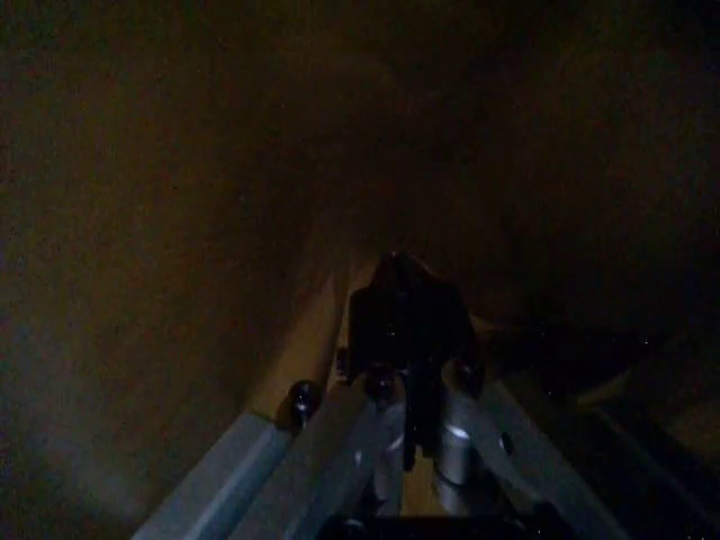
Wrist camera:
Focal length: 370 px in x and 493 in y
Input: Please tell me the depth of point (x=384, y=309) as seen from the camera. No need to be exact. Spell it out.
Output: Five inches.
